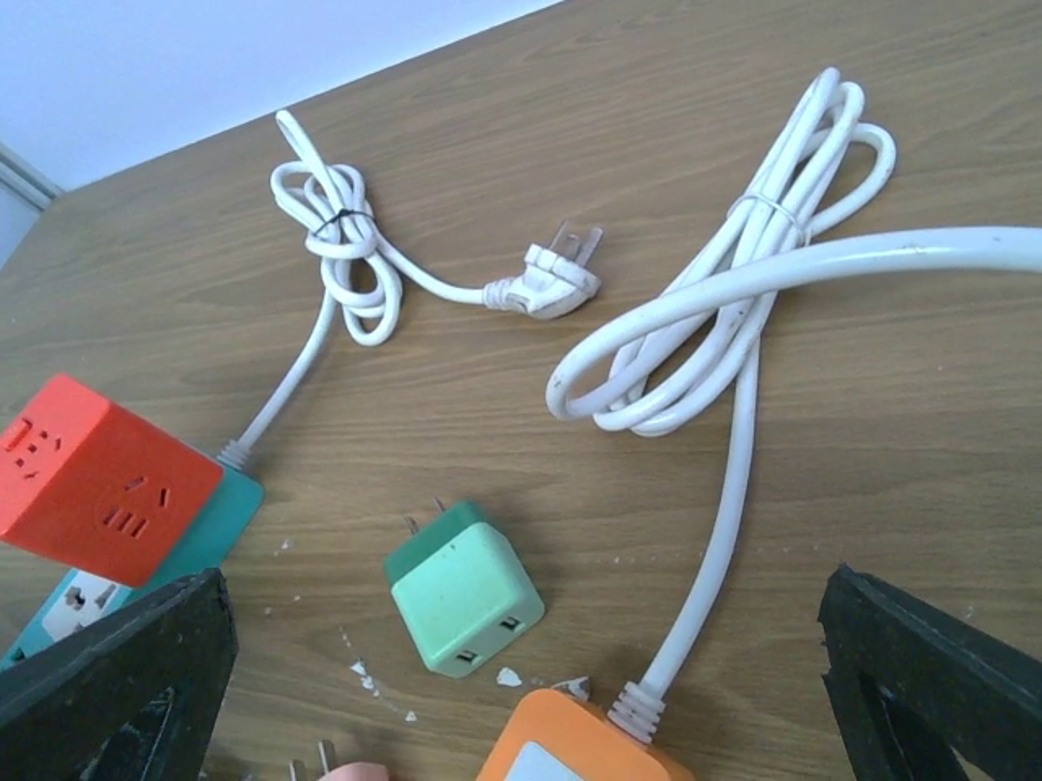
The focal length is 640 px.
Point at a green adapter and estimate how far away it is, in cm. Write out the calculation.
Position in the image: (464, 589)
Edge pixels: (415, 534), (502, 650)
Size in the image = √((502 - 415)² + (650 - 534)²) = 145 px
Actual size ≈ 4.9 cm
Distance from the camera = focal length · actual size / size in the image = 640 · 4.9 / 145 = 21.6 cm
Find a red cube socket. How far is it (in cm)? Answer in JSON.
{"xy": [100, 482], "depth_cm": 23.8}
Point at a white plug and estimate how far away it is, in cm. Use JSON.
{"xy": [552, 282], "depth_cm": 26.9}
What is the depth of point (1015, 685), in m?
0.062
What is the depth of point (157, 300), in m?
0.465
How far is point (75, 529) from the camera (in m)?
0.236
